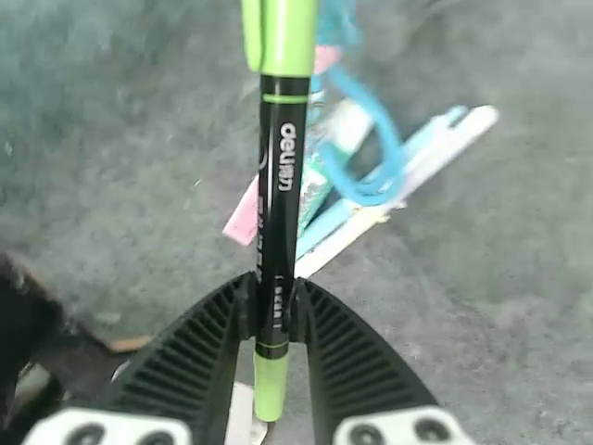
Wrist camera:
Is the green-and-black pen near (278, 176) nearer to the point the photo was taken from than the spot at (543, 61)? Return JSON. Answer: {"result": true}
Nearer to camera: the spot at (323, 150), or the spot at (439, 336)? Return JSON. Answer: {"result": "spot at (323, 150)"}
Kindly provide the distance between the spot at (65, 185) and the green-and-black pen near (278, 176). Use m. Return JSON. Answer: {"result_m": 0.163}
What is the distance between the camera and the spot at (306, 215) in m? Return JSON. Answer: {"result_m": 0.219}
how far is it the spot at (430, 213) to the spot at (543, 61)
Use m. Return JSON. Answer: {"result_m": 0.097}
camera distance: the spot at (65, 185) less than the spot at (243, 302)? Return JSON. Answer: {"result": false}
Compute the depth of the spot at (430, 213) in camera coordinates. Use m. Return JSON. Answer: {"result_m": 0.237}
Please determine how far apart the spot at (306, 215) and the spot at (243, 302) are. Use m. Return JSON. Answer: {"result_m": 0.106}
